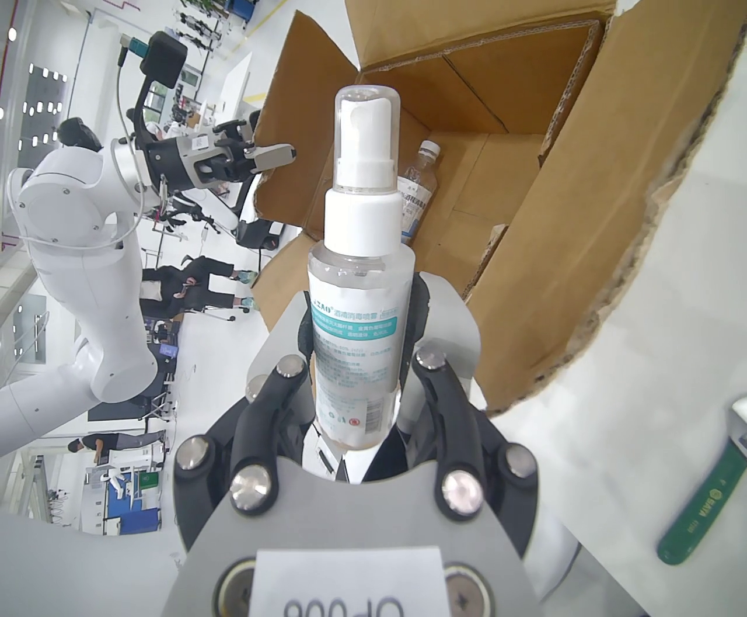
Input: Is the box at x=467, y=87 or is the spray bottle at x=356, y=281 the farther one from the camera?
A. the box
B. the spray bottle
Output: A
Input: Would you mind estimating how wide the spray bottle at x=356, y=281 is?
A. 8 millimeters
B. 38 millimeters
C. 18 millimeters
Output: B
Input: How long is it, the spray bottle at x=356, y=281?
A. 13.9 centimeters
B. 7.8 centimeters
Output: A
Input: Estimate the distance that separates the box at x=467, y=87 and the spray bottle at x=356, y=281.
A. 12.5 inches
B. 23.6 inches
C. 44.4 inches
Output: A
